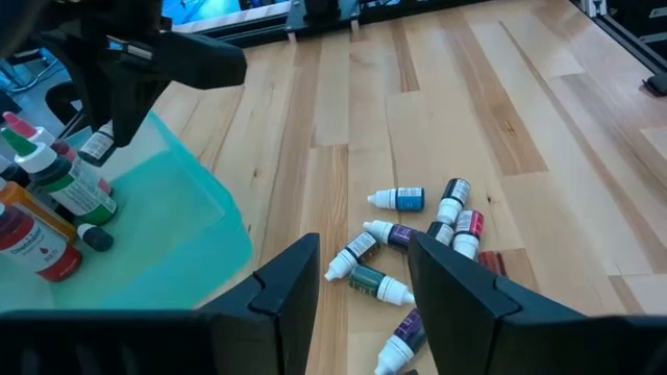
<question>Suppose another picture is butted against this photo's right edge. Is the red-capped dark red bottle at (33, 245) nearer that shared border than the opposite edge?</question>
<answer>no</answer>
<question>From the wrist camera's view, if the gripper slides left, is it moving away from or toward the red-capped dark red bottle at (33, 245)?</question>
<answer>toward</answer>
